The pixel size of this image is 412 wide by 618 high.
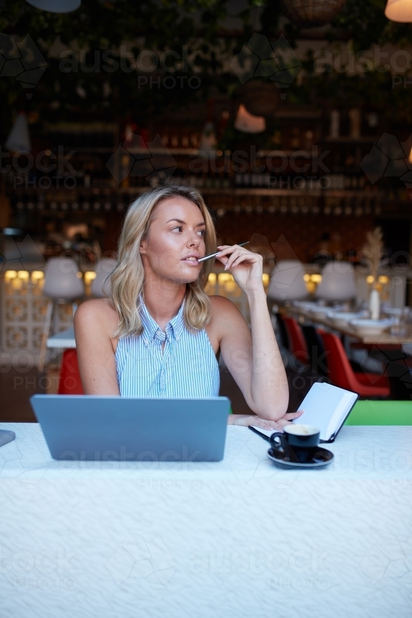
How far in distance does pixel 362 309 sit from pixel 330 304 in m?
0.88

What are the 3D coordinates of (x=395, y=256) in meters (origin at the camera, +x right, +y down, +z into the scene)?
(2.77, -0.76, 8.25)

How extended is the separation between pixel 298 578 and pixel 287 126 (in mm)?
7815

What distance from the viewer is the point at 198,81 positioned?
4.63 m

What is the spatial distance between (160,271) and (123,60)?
3591 millimetres

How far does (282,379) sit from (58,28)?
3.46m

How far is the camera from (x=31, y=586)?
87 cm

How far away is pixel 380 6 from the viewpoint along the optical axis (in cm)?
371

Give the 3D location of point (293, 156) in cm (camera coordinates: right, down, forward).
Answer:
(120, -210, 778)

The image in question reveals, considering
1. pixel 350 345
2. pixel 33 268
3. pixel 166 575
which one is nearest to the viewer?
pixel 166 575

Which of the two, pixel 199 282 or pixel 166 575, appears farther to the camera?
pixel 199 282

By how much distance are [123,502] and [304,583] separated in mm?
308

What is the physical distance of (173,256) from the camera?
4.93 feet

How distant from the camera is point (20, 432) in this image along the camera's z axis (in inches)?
46.0

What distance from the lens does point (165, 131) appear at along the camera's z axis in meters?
7.93

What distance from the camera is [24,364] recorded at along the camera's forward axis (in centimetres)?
579

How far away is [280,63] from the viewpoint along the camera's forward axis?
4227 millimetres

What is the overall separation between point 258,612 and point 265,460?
237mm

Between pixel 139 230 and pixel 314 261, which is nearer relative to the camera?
pixel 139 230

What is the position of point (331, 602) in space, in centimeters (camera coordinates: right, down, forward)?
(20, 46, 88)

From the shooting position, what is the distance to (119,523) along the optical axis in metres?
0.87

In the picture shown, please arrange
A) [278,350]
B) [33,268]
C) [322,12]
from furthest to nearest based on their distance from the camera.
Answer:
1. [33,268]
2. [322,12]
3. [278,350]

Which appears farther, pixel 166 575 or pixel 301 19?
pixel 301 19
